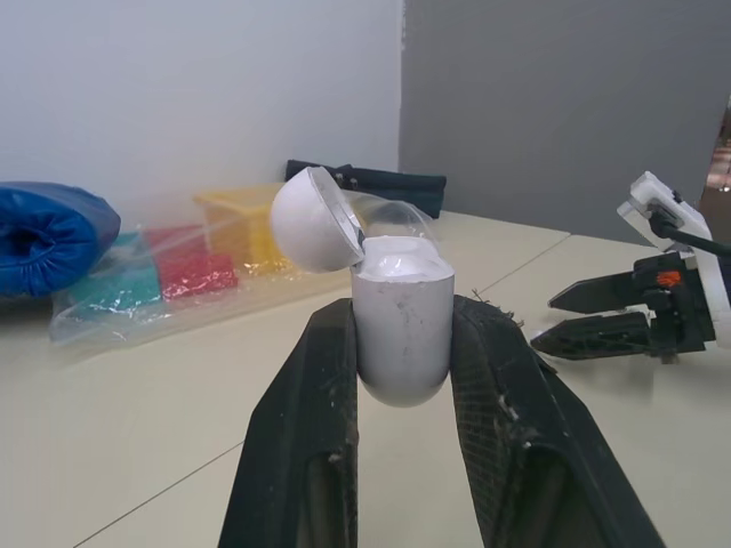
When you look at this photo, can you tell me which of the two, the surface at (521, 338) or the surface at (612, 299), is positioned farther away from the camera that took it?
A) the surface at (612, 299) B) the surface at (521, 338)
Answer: A
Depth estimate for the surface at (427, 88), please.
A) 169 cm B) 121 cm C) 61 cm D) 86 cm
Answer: D
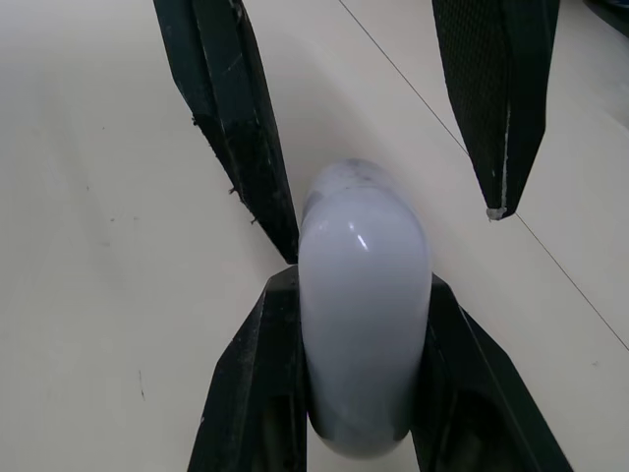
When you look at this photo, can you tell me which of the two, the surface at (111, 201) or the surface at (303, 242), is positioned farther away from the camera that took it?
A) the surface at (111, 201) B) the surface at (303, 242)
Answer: A
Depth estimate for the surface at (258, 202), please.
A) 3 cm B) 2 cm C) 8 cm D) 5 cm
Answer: C
